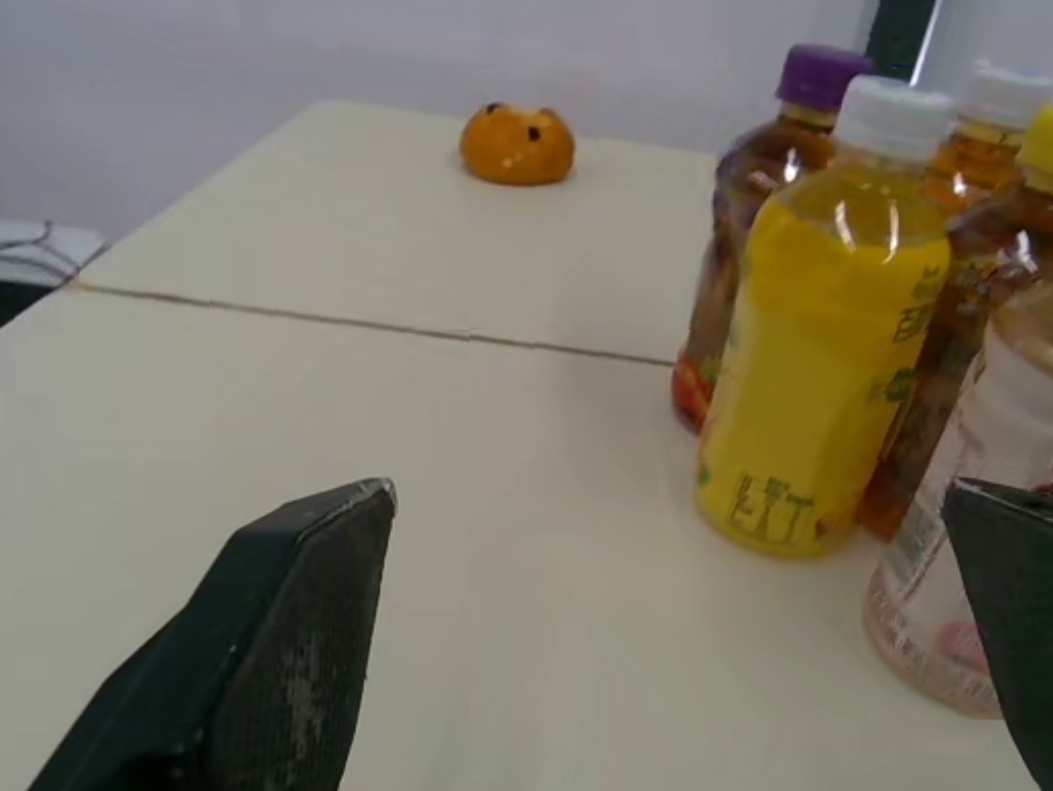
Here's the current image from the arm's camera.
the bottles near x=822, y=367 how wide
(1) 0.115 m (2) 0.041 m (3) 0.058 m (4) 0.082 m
3
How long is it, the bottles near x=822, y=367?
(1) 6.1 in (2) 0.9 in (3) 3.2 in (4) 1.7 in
1
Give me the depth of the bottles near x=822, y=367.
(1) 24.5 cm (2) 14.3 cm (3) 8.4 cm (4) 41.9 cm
1
